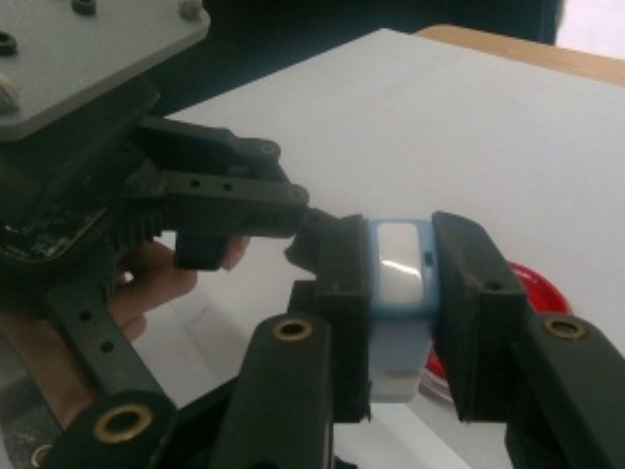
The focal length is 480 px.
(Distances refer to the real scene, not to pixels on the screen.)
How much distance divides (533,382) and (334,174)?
0.991 feet

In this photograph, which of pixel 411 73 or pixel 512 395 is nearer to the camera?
pixel 512 395

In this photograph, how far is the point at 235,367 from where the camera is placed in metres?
0.240

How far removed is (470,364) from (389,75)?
1.460 ft

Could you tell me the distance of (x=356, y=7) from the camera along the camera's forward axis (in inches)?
48.82

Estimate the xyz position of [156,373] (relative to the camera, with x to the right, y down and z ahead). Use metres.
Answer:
(-0.077, 0.070, 0.247)

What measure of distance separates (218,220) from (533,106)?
1.070 ft

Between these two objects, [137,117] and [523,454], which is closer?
[523,454]

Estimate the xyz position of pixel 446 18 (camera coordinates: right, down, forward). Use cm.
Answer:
(37.7, -60.8, 130.0)

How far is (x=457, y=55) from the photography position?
485mm

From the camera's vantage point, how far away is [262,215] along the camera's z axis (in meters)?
0.154

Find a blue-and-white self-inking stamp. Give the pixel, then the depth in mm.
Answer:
(400, 277), 90 mm

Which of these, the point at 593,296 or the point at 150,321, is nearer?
the point at 593,296

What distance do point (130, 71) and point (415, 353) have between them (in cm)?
8.1

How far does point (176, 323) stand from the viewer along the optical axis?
0.893 ft

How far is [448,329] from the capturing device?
0.273ft

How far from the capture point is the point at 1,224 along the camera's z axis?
0.118 metres

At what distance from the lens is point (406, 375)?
0.101 metres
